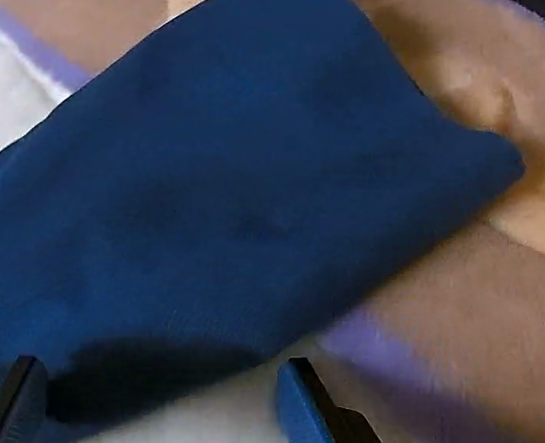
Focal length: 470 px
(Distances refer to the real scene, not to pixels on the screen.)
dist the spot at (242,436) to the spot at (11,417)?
2.3 in
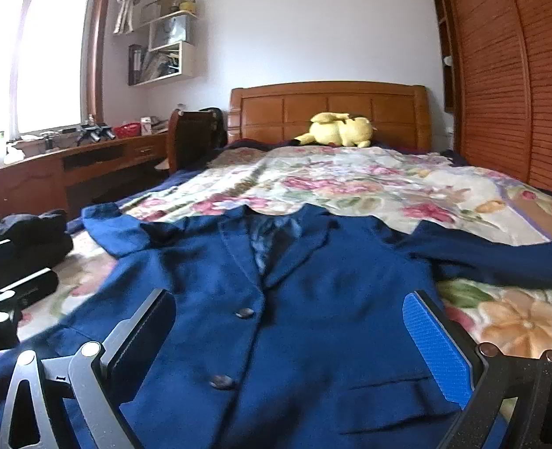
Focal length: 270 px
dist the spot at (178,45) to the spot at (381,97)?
60.3 in
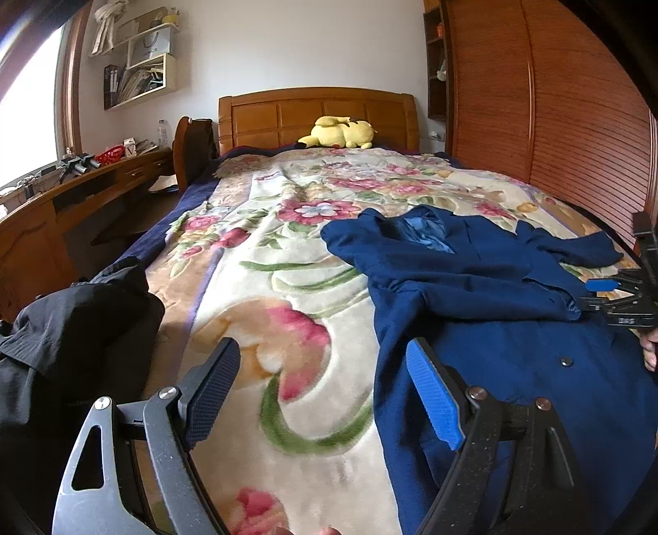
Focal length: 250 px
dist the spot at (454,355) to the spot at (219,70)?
78.4 in
